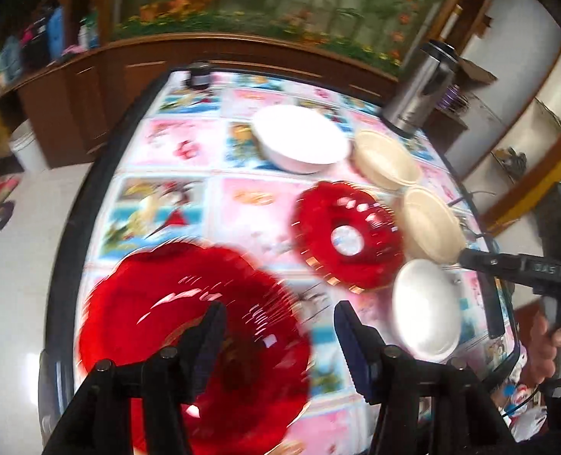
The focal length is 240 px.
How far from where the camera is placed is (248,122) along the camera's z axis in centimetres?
40.5

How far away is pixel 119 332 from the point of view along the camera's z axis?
16.6 centimetres

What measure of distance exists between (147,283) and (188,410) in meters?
0.129

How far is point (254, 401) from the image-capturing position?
0.556 ft

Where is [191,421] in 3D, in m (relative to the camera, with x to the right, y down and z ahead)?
(-0.083, 0.176, 0.149)

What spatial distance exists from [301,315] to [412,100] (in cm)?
59.9

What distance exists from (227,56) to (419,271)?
4.194 feet

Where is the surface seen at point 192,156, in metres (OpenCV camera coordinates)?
(-0.132, -0.110, 0.328)

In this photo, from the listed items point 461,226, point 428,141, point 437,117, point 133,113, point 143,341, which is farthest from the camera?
point 437,117

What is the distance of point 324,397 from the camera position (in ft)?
0.634

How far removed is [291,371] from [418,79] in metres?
0.662

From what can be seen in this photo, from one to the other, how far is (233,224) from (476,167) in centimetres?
155.0

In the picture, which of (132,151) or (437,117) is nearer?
(132,151)

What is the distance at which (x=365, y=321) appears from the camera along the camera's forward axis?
0.832 ft

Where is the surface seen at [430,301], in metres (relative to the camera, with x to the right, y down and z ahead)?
(0.217, 0.104, 0.277)

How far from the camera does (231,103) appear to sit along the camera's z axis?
0.434 metres

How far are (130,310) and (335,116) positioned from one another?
1.791ft

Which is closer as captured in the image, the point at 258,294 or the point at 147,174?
the point at 258,294

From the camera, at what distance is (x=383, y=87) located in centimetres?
121.8

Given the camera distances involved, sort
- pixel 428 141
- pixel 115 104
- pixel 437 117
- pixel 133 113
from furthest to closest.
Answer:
pixel 437 117 > pixel 115 104 > pixel 428 141 > pixel 133 113

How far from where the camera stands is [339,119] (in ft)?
1.661

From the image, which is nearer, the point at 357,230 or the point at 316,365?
the point at 316,365

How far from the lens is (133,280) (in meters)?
0.187
